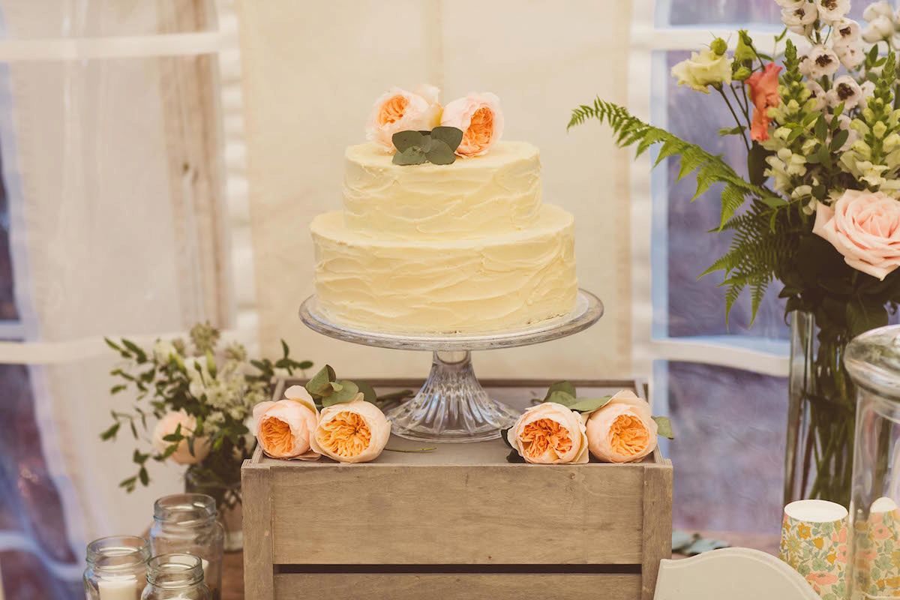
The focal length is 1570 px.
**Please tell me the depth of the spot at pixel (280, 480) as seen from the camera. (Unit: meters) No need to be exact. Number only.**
1.53

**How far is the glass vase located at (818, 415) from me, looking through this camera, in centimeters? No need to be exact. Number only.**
165

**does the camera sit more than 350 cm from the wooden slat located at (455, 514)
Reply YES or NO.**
NO

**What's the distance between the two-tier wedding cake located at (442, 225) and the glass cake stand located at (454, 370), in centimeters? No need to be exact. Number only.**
19

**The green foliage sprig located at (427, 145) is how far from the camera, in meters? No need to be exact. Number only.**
1.54

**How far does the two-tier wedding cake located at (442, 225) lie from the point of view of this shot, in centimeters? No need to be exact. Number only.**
153

